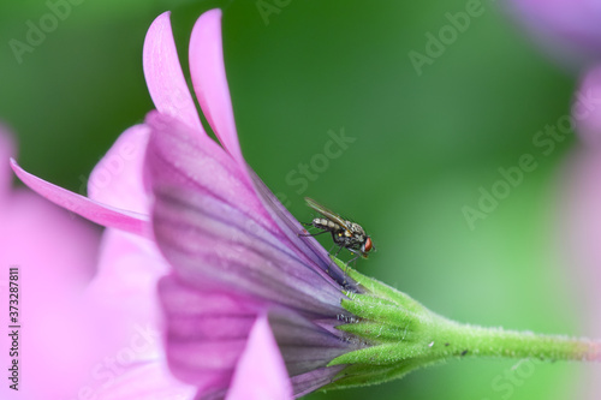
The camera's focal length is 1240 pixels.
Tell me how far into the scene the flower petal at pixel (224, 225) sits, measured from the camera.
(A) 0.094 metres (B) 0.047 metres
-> A
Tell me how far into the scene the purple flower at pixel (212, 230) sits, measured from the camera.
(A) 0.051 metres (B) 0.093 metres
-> B
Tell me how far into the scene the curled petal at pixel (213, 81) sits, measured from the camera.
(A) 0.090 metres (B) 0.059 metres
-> A
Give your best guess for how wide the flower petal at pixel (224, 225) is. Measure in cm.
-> 0.8 centimetres
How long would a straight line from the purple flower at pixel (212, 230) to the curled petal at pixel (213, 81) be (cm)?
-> 1.1 centimetres
